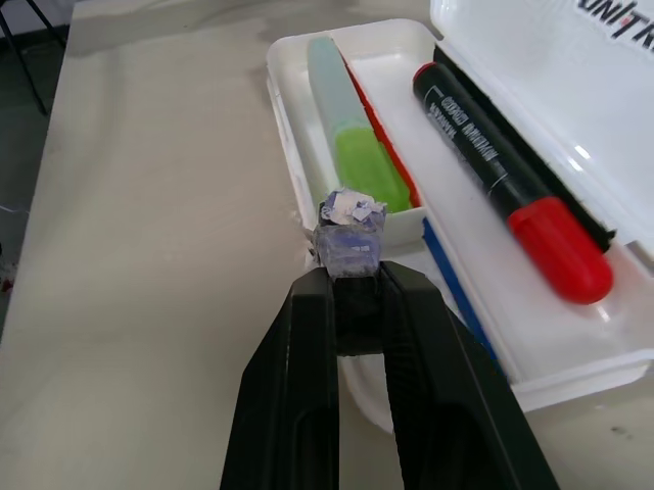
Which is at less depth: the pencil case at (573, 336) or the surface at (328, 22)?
The pencil case at (573, 336)
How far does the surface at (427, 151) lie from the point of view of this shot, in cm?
~18.8 cm
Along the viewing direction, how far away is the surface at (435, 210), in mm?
~167 mm
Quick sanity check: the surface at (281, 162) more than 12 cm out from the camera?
Yes
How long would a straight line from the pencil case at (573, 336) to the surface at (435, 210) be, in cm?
~6.7 cm
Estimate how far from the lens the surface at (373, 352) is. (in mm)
~91 mm
